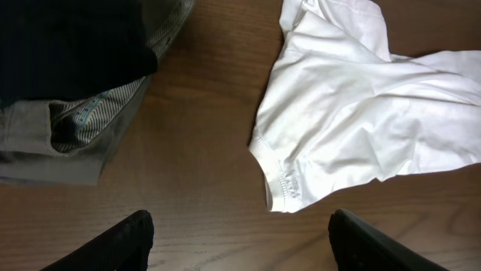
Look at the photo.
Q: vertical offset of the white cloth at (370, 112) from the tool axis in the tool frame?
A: down by 6.2 cm
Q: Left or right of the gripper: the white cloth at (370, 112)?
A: right
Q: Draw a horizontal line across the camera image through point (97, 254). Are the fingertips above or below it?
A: above
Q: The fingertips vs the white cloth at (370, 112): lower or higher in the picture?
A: lower
